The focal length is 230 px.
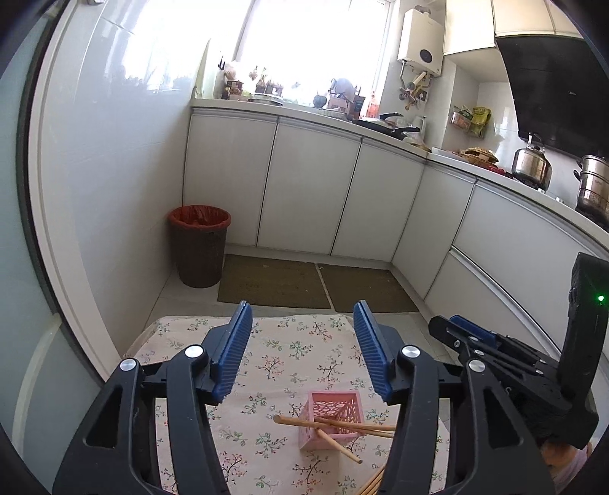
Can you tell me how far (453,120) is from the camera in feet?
3.787

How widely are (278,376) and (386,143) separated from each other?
1076 mm

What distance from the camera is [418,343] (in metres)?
0.895

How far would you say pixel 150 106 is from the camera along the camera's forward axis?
472 mm

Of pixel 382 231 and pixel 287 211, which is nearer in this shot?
pixel 287 211

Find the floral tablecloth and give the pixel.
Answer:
[282,354]

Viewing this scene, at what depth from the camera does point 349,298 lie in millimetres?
1107

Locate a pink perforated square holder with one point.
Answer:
(333, 419)

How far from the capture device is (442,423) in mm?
320

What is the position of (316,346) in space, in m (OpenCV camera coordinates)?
(0.026, 0.210, 0.475)

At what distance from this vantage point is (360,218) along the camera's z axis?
120.0 cm

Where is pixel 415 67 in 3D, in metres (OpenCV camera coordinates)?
(0.818, -1.341, 1.202)

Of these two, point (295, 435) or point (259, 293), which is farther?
point (259, 293)

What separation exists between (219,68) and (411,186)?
4.137 feet

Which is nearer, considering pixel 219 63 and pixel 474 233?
pixel 474 233

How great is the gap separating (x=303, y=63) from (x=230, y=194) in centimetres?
113.1

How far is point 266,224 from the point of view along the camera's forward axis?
44.83 inches

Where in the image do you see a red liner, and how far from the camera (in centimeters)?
[200, 216], 97.8 centimeters

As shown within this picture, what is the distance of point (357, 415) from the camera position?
0.262 metres

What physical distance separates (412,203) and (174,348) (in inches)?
49.91
